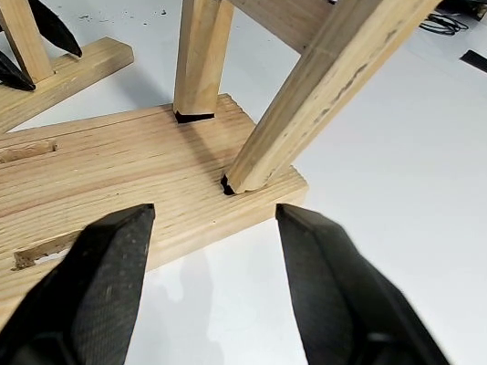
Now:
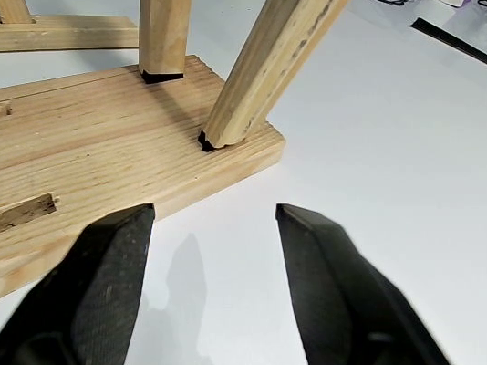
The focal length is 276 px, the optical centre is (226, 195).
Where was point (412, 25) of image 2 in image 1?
[462, 57]
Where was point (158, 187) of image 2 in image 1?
[177, 230]
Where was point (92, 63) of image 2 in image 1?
[133, 99]
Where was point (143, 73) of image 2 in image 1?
[176, 113]
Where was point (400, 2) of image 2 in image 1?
[451, 32]
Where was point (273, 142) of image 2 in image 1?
[295, 188]
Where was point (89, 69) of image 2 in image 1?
[129, 107]
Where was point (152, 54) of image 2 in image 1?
[186, 97]
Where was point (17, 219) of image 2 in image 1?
[50, 249]
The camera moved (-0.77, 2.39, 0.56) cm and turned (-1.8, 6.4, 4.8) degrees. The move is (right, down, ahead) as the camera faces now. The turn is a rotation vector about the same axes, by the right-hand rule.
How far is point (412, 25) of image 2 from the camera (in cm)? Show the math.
In image 1: (462, 57)
Lens distortion: small
Corrected for the turn = (462, 57) rotated by (1.8, -6.4, -4.8) degrees = (405, 41)
Shift in y = 41 - 25 = 16 px
Pixels from centre = 41 - 195 = -154 px
Depth = (focal length × move down - pixels from centre × move ahead) / shift = (276 × 2.39 - (-154) × 0.56) / 16 = (659.64 - (-86.24)) / 16 = 745.88 / 16 = 46.6 cm
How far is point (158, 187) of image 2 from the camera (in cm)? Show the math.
In image 1: (177, 230)
Lens distortion: small
Corrected for the turn = (177, 230) rotated by (1.8, -6.4, -4.8) degrees = (148, 227)
Shift in y = 227 - 187 = 40 px
Pixels from centre = 227 - 195 = 32 px
Depth = (focal length × move down - pixels from centre × move ahead) / shift = (276 × 2.39 - 32 × 0.56) / 40 = (659.64 - 17.92) / 40 = 641.72 / 40 = 16.0 cm
